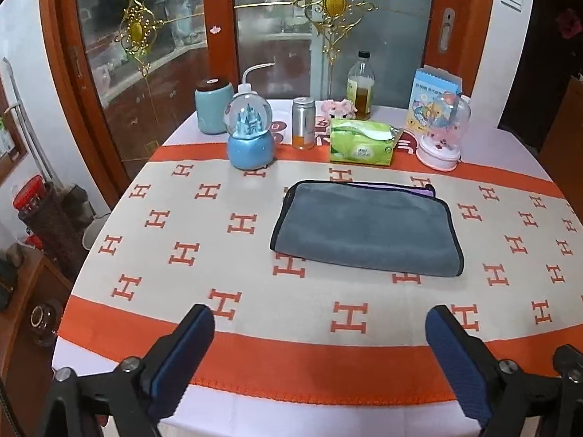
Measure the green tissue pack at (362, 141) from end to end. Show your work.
Actual size ≈ 13.6 cm
Endpoints: (329, 139), (395, 144)
Size in pixels = √((395 - 329)² + (144 - 139)²) = 66 px
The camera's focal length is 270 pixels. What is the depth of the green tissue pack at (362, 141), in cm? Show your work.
Distance = focal length × actual size / size in pixels = 270 × 13.6 / 66 = 55.6 cm
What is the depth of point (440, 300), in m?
0.363
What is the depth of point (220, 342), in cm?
31.5
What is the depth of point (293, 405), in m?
0.269
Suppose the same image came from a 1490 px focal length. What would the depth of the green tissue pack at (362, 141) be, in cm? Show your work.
Distance = focal length × actual size / size in pixels = 1490 × 13.6 / 66 = 307.0 cm
